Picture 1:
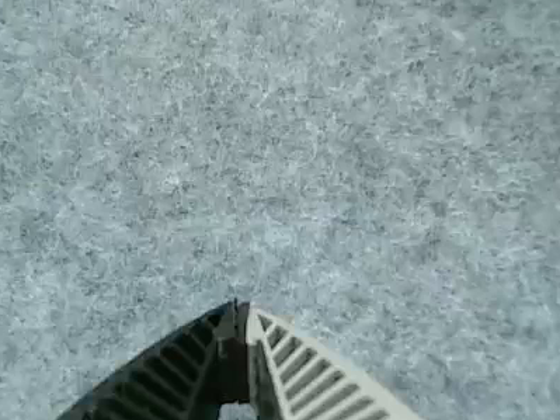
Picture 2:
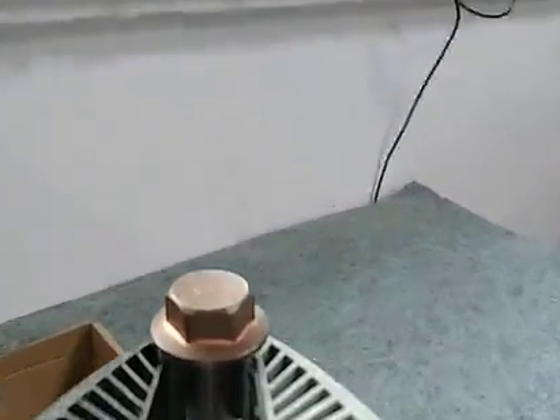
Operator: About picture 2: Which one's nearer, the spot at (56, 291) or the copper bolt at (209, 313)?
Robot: the copper bolt at (209, 313)
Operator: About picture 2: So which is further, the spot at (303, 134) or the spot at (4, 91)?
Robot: the spot at (303, 134)
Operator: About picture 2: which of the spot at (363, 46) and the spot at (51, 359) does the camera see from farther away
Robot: the spot at (363, 46)
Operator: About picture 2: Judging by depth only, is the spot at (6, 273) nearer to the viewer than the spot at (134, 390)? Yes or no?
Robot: no
